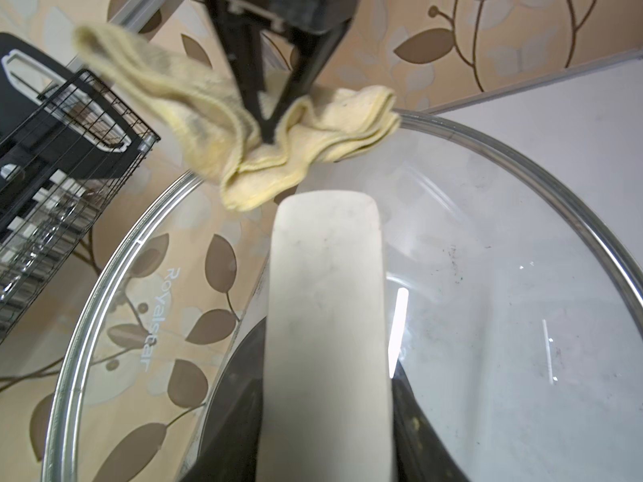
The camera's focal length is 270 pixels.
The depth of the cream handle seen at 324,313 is 7.8 centimetres.
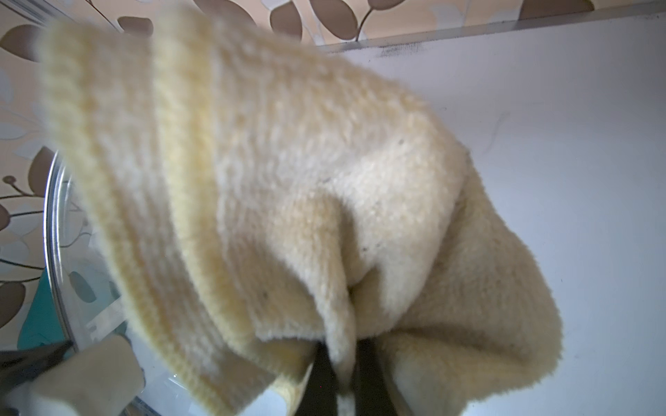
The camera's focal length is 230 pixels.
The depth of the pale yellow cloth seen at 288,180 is 5.6 centimetres.
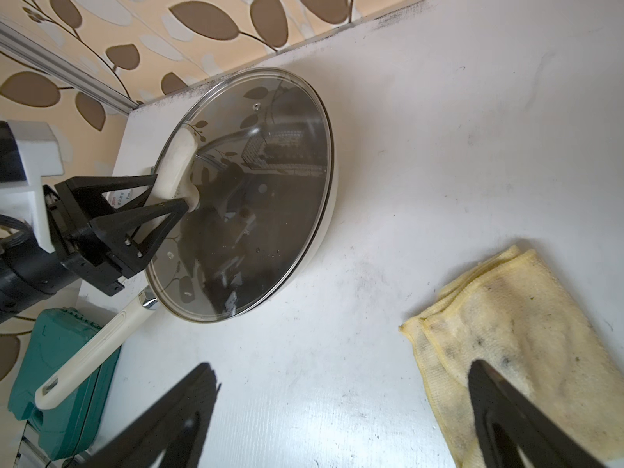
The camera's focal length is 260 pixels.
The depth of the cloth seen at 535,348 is 20.6 centimetres.
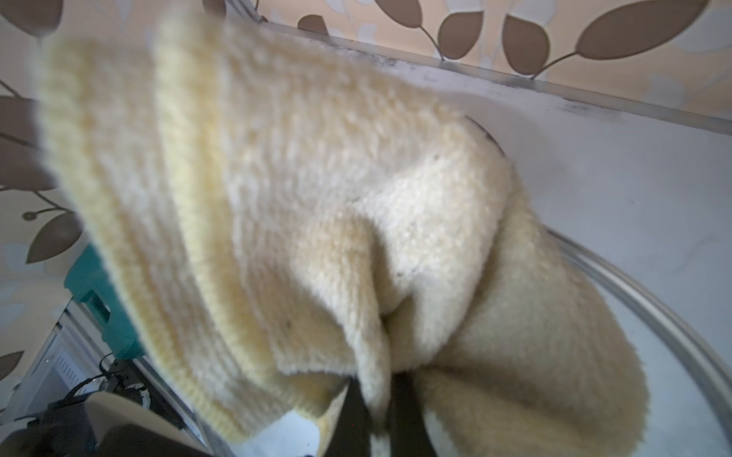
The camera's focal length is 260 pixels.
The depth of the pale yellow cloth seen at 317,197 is 5.5 centimetres.
